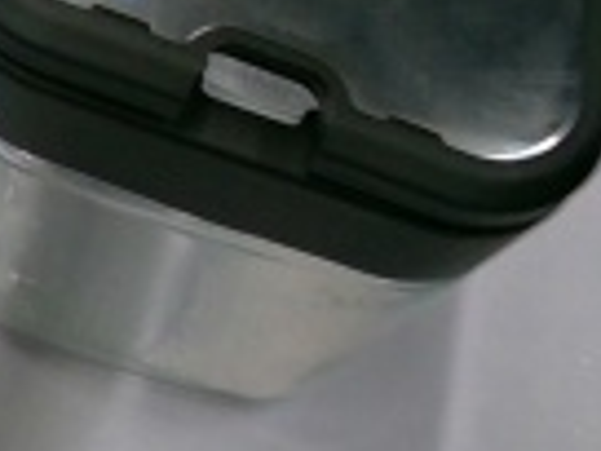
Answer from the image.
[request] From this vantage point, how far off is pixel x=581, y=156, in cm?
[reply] Looks like 10.4 centimetres.
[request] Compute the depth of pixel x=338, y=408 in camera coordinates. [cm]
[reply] Looks like 17.6 centimetres.
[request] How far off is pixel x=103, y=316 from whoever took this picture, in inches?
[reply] I'd say 5.5 inches.
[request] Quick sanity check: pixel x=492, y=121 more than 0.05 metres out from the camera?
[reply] yep
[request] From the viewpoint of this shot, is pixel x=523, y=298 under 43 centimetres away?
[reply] yep
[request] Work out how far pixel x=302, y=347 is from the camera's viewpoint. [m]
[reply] That's 0.138 metres.
